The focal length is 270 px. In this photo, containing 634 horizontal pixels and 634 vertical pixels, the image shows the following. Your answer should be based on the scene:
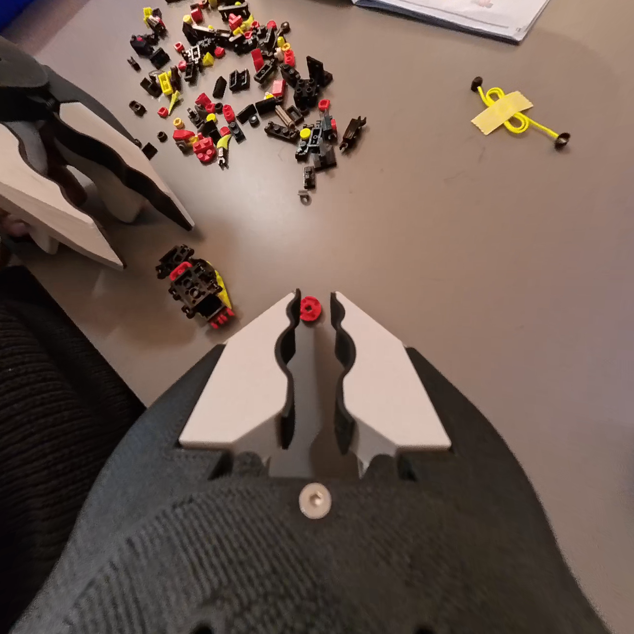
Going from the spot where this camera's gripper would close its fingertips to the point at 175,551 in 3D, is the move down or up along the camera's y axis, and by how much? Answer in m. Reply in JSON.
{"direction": "down", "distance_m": 0.053}

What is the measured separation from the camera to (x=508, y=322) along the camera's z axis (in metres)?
0.147

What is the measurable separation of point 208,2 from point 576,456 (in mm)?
446

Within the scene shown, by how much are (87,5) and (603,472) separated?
0.598 metres

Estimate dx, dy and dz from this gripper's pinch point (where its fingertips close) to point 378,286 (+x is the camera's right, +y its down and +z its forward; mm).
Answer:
(38, -4, 14)

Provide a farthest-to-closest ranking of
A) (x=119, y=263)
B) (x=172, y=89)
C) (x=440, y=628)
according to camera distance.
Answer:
(x=172, y=89) > (x=119, y=263) > (x=440, y=628)

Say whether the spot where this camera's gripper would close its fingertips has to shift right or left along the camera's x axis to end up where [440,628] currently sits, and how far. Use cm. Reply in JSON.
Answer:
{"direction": "right", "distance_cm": 1.7}

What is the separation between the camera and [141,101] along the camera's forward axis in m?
0.246

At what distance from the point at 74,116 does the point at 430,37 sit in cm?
25.2

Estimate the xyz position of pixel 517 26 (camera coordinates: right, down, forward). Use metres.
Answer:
(0.137, -0.199, 0.182)

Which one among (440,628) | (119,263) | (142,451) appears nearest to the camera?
(440,628)

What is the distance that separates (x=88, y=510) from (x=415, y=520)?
0.062m

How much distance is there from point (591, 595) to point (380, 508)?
15.5 cm

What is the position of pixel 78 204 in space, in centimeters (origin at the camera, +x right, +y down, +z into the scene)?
(-19.4, -9.2, 21.6)

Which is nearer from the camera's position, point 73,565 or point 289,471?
point 73,565

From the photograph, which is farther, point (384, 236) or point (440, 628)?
point (384, 236)

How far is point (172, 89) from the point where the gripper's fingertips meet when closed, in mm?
240

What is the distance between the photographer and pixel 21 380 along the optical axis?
0.488 feet

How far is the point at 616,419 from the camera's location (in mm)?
128

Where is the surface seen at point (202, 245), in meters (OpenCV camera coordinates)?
(-0.085, -0.053, 0.199)

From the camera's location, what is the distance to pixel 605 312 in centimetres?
13.9

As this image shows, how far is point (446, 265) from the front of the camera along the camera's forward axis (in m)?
0.161

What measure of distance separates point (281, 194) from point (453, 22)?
17.6cm

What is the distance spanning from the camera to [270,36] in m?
0.217

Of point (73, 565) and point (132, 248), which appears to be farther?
point (132, 248)

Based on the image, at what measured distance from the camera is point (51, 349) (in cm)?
18.8

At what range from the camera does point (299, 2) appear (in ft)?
0.762
